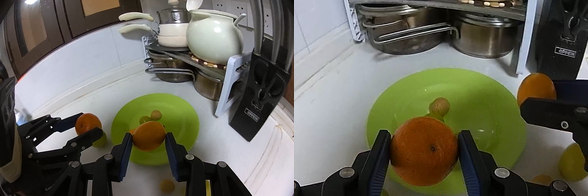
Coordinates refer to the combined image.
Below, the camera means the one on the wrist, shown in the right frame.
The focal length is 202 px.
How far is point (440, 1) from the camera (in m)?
0.326
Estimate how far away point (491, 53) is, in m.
0.393
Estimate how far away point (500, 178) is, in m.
0.071
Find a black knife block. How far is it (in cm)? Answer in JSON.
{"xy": [567, 19], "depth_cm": 24.8}
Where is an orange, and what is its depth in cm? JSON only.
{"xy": [425, 151], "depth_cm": 9.9}
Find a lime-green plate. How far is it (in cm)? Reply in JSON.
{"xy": [492, 97], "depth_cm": 29.7}
